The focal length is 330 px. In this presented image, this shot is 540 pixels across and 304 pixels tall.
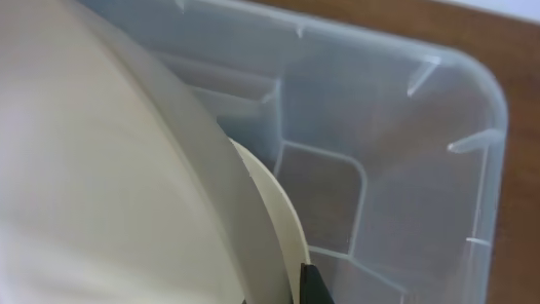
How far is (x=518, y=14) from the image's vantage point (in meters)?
0.293

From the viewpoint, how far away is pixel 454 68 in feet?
0.441

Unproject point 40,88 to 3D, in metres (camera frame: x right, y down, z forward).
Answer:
(-0.086, -0.024, 0.127)

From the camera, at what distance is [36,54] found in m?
0.123

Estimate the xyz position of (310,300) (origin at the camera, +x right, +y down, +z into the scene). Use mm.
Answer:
(9, 32, 69)

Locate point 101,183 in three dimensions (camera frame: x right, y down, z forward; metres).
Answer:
(-0.065, 0.012, 0.129)

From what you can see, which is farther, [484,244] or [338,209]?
[338,209]

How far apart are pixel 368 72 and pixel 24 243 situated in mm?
167

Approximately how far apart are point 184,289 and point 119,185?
4.7 centimetres

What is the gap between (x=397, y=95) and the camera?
0.164m

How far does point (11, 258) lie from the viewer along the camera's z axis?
0.142 metres

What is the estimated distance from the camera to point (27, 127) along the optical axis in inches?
5.20

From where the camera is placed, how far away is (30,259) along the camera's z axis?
0.461ft

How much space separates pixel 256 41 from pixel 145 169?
0.076 metres

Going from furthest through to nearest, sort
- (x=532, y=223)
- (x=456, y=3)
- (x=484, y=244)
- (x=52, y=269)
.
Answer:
(x=456, y=3) → (x=532, y=223) → (x=52, y=269) → (x=484, y=244)

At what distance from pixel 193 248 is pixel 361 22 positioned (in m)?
0.254

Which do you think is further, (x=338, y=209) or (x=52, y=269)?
(x=338, y=209)

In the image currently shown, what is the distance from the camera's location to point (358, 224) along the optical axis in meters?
0.251

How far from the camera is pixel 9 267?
0.467ft

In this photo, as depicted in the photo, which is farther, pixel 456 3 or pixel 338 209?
pixel 456 3

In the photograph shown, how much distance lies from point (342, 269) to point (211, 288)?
0.146m

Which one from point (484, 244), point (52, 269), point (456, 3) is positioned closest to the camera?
point (484, 244)

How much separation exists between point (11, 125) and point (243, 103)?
123 mm
